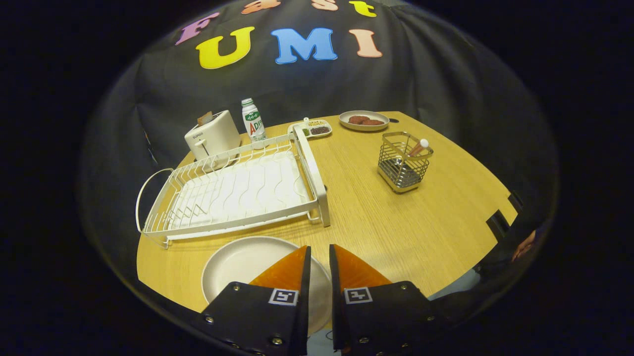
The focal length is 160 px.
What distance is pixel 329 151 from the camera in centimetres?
45.1

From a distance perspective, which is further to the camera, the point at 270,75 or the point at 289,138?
the point at 270,75

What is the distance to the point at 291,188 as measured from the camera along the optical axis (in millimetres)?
320

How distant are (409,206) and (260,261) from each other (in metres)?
0.251

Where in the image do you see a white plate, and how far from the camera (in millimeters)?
(248, 267), 178 millimeters

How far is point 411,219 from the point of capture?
0.730 feet

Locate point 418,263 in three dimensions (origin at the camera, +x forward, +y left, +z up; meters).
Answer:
(0.160, -0.126, -0.118)

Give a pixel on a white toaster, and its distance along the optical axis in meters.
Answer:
[213, 136], 0.345 meters

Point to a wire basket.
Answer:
(403, 166)

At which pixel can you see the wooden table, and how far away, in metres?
(396, 222), 0.223 metres

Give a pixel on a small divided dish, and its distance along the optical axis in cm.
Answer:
(313,128), 57.9 cm

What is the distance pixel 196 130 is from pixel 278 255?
410 millimetres

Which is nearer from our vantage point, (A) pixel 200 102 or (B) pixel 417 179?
(B) pixel 417 179

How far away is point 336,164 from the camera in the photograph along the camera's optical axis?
385 millimetres

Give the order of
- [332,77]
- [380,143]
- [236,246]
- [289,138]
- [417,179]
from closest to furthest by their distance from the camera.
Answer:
[236,246] → [417,179] → [289,138] → [380,143] → [332,77]

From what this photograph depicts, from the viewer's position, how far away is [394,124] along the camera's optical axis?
0.613m

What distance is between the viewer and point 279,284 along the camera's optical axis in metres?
0.076

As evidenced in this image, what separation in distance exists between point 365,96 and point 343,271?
3.206 feet

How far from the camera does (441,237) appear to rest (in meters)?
0.181

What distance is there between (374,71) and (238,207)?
39.59 inches

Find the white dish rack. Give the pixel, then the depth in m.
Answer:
(233, 193), 0.325 m

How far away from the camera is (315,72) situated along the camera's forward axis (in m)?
0.632

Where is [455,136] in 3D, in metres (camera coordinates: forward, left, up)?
(0.702, -0.834, 0.345)
